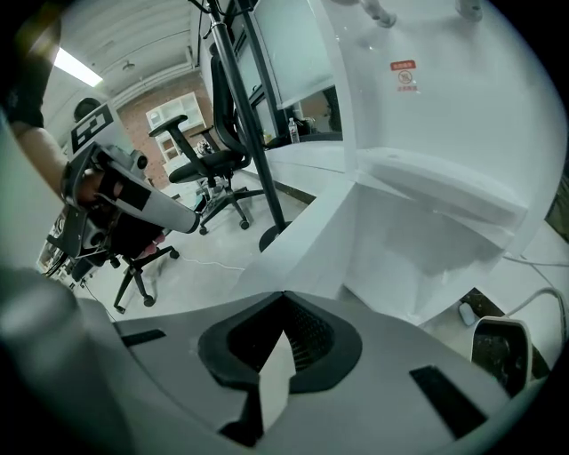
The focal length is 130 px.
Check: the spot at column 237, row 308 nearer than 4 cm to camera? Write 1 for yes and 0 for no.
0

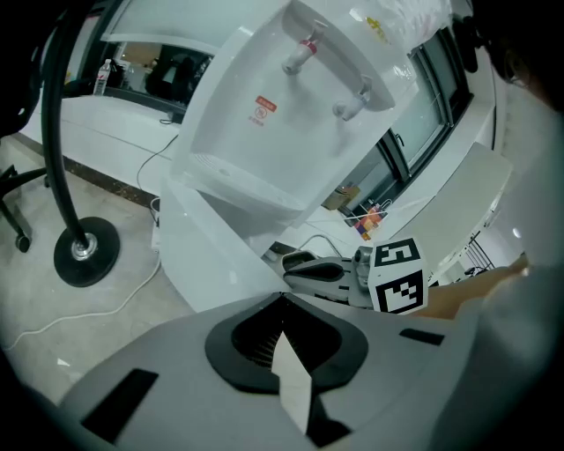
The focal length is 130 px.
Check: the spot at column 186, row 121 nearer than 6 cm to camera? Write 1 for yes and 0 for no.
0

